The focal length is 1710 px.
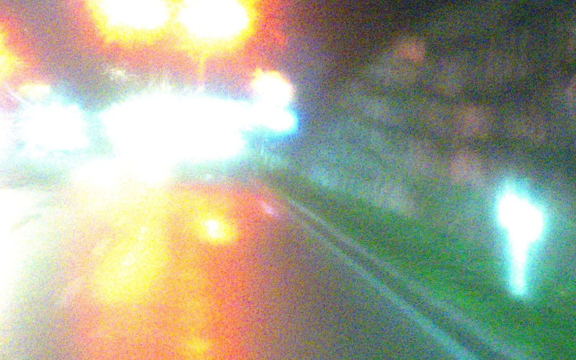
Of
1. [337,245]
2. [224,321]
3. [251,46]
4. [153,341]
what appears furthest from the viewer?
[251,46]

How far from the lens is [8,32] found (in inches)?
3056

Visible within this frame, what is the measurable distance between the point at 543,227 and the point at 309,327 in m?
2.16

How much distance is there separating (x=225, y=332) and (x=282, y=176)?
56.0m

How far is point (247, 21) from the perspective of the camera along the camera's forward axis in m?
68.9

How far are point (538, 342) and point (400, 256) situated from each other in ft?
27.2

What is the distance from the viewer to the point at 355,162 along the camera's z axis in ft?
227

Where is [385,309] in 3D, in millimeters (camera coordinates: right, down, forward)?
(861, 1137, 15191)

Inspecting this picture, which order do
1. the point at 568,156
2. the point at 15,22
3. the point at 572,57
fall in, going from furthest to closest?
the point at 15,22
the point at 572,57
the point at 568,156

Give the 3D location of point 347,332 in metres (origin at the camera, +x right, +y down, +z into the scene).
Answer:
(0.46, 1.16, 13.25)

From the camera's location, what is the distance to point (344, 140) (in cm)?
6931

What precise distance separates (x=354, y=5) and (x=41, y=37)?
16483 millimetres

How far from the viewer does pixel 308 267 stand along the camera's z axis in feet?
63.1

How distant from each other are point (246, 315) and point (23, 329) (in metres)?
2.19

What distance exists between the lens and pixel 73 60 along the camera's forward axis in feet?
257

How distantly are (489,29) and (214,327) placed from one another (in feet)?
30.7

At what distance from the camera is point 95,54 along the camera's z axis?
78306 millimetres

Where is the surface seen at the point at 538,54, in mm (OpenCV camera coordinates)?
(2611, -1299, 17918)

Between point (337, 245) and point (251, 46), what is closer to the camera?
point (337, 245)

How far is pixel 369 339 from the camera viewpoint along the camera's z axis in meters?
13.0

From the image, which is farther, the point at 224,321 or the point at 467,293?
the point at 467,293

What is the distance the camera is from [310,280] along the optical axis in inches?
721
